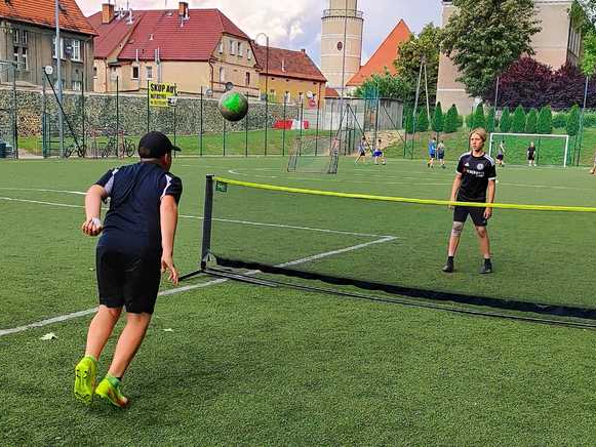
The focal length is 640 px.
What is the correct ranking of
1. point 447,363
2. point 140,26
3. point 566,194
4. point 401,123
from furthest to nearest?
point 140,26, point 401,123, point 566,194, point 447,363

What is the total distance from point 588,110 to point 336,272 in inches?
2045

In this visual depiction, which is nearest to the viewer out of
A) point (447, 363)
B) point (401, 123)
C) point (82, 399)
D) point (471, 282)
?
point (82, 399)

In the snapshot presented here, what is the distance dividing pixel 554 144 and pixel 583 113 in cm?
300

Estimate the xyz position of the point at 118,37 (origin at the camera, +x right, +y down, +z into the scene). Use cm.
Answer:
(-2218, -2301, 7930)

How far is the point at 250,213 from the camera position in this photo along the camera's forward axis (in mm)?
8312

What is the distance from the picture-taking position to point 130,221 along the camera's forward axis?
13.0 ft

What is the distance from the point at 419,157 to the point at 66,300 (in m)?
47.8

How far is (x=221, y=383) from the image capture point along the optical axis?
451 cm

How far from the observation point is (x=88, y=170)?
2509 centimetres

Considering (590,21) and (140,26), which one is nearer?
(590,21)

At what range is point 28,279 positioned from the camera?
720 centimetres

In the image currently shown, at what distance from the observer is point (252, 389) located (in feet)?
14.5

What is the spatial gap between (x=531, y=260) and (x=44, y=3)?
196 feet

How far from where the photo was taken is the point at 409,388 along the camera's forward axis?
4.51m

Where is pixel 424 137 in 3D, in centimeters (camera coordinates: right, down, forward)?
(1092, -741, 5526)

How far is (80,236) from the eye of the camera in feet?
33.5

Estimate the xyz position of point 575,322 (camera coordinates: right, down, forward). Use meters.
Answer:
(2.75, 0.98, 6.30)

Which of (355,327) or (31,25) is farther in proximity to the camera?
(31,25)

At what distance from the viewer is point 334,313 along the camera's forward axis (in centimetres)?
642

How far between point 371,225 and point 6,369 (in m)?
4.86

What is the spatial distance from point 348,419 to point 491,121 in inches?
2049

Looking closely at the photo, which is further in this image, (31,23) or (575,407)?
(31,23)
